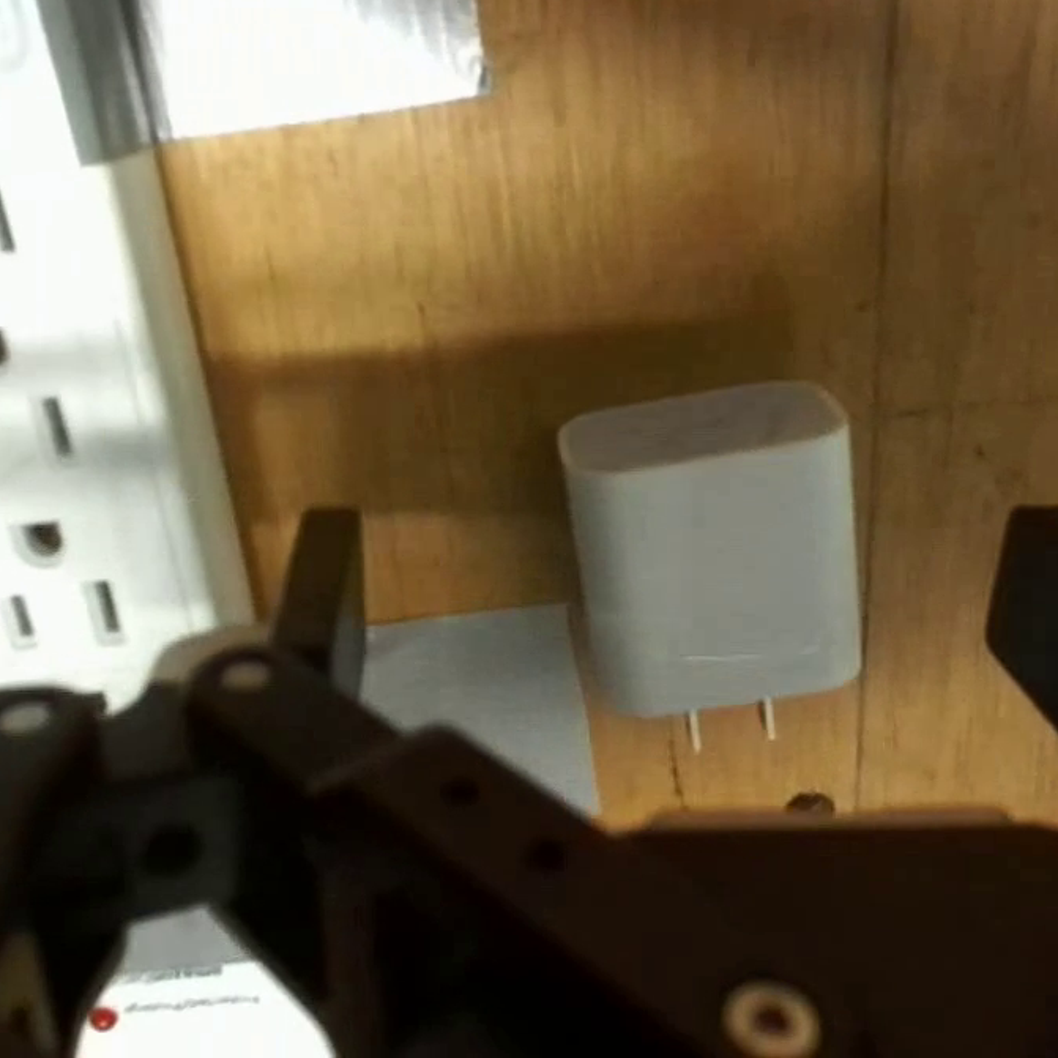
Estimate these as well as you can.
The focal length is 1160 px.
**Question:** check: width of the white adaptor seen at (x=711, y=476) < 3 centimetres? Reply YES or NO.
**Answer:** NO

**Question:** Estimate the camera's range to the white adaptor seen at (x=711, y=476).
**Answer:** Looks like 163 millimetres.

